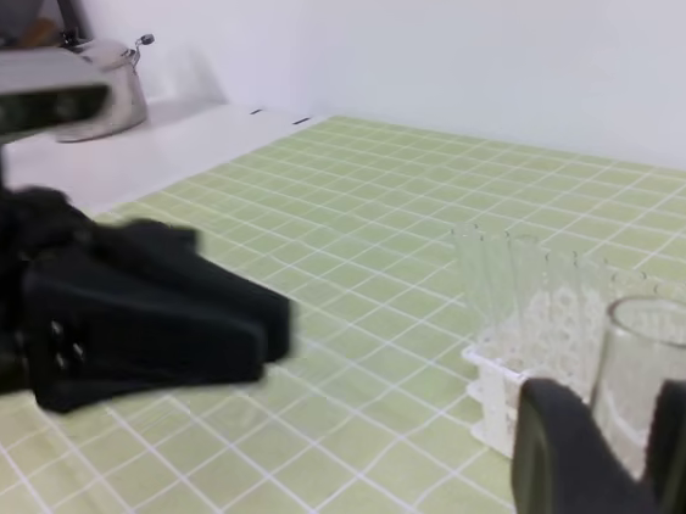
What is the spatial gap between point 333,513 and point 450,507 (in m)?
0.07

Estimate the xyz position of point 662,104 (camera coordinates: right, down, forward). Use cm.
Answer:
(34.5, -16.5, 81.9)

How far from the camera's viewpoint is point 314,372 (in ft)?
1.91

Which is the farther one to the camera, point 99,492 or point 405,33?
point 405,33

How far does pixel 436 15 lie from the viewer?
39.79 inches

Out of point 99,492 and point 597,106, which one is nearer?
point 99,492

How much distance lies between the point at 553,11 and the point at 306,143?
41.3 centimetres

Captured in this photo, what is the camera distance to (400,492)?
0.45 meters

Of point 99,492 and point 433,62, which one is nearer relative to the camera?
point 99,492

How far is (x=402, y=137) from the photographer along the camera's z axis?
1085 millimetres

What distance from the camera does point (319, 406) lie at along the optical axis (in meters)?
0.54

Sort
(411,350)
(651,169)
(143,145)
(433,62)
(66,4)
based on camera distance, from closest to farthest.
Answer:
(411,350)
(651,169)
(433,62)
(143,145)
(66,4)

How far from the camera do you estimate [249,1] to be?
1.33 metres

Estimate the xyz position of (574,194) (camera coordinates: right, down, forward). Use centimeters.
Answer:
(25.0, -6.8, 81.1)

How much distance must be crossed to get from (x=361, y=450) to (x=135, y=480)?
154mm

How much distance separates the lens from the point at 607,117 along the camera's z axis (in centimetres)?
87.6

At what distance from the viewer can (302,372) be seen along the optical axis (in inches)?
23.01

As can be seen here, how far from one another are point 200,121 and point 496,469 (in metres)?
1.12

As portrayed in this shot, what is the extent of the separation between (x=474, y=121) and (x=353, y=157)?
0.567 feet

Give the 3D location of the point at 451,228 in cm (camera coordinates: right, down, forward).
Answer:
(11.3, -3.0, 77.9)

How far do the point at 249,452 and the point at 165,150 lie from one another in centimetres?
89.3

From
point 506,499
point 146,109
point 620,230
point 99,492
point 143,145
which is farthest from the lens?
point 146,109

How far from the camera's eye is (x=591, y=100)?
0.88 m
